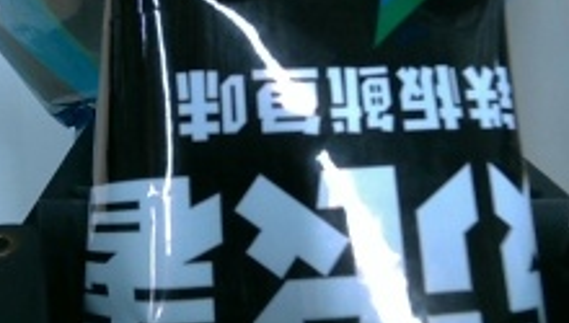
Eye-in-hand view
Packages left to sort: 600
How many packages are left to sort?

There are 600 packages left to sort.

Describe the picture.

A close-up shows a glossy black package with upside-down white Chinese characters, with a shiny blue item partly visible behind it and black parts at the sides.

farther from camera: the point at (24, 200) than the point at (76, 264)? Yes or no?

Yes

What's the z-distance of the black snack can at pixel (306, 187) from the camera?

About 6.3 cm

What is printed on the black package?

White Chinese characters

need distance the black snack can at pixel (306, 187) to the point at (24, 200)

About 15.5 cm

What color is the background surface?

Pale grey or white

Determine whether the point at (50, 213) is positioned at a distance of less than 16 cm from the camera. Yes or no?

Yes

